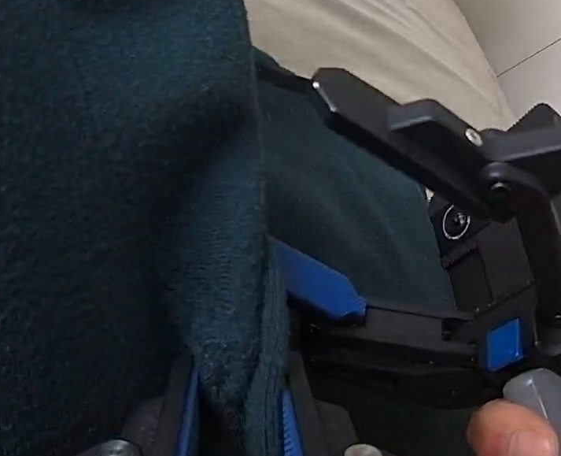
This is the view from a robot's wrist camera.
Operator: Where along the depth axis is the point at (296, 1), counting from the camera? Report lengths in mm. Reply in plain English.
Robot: From the lens, the point at (296, 1) is about 367mm away.
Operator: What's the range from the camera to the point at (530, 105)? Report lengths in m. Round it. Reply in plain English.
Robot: The point at (530, 105) appears at a camera distance of 1.73m.
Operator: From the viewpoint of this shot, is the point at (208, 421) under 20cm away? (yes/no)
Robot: yes
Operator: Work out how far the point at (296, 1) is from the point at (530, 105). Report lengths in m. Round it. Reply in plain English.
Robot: The 3D distance between the point at (296, 1) and the point at (530, 105) comes to 1.72m.
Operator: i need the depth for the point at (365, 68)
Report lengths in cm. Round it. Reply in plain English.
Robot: Relative to the camera, the point at (365, 68) sits at a depth of 41cm.
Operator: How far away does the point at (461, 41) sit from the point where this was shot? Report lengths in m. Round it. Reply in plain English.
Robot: The camera is separated from the point at (461, 41) by 0.93m.
